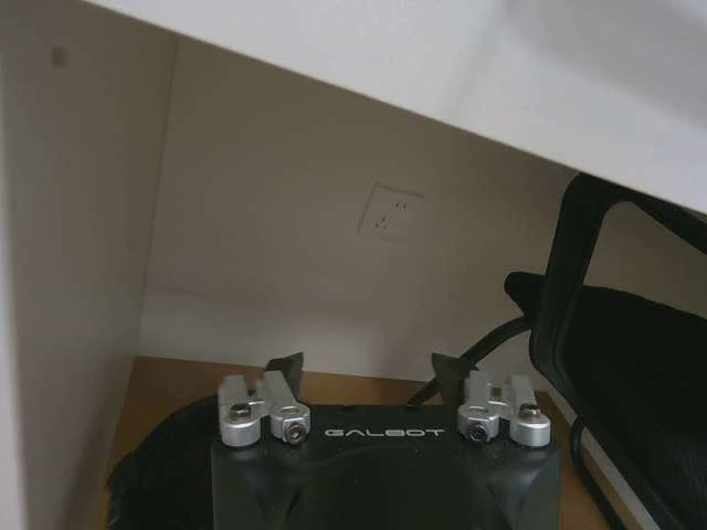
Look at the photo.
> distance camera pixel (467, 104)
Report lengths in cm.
11.9 cm
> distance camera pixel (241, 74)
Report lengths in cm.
53.5 cm
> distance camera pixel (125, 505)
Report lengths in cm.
33.0 cm
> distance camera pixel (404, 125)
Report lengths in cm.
62.2 cm
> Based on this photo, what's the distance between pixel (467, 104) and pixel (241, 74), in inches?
19.3 in
